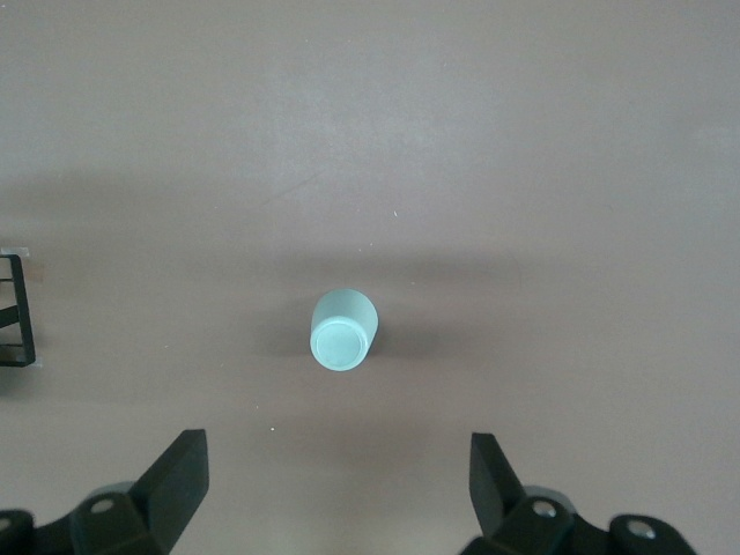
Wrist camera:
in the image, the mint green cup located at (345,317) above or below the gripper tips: Above.
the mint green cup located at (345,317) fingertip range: 0.27 meters.
